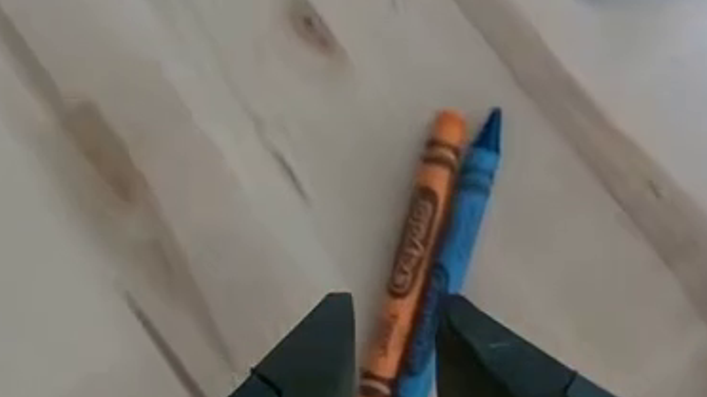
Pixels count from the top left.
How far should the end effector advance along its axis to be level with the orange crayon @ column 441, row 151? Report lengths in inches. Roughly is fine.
Approximately 2 in
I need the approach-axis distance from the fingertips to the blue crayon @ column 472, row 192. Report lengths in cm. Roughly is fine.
Approximately 5 cm
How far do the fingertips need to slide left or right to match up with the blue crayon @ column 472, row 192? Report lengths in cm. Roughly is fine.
Right 2 cm
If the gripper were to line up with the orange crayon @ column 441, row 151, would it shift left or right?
Right
